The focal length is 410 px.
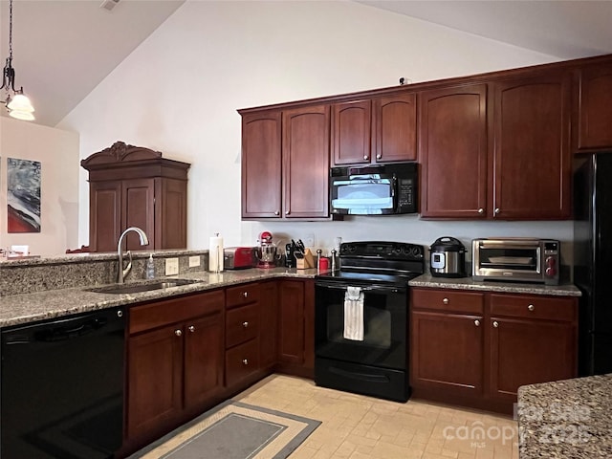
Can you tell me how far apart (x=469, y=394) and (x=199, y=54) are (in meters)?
4.51

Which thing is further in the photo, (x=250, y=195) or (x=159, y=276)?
(x=250, y=195)

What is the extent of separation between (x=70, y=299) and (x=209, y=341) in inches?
38.4

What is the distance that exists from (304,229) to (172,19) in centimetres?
323

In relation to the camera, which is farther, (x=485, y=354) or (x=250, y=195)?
(x=250, y=195)

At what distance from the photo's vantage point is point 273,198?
3957 mm

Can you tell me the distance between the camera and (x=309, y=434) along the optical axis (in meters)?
2.58

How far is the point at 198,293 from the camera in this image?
271cm

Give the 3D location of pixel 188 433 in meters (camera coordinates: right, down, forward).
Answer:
(-0.73, 1.27, 2.56)

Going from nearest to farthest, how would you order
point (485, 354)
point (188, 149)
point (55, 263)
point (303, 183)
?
point (55, 263)
point (485, 354)
point (303, 183)
point (188, 149)

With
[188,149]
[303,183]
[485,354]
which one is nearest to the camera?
[485,354]

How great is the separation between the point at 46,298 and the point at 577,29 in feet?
11.7

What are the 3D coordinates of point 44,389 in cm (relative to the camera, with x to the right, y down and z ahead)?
(-115, 71, 182)

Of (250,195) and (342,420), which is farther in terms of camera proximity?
(250,195)

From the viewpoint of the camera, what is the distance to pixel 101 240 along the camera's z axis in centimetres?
508

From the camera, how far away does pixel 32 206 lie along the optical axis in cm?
523

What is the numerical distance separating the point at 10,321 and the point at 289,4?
3908mm

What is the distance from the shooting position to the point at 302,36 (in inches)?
167

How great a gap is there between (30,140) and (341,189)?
4237mm

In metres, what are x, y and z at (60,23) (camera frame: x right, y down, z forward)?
(-2.71, -2.27, 4.55)

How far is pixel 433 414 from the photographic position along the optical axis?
289cm

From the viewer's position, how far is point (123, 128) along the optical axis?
217 inches

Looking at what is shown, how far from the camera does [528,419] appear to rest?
2.73 ft
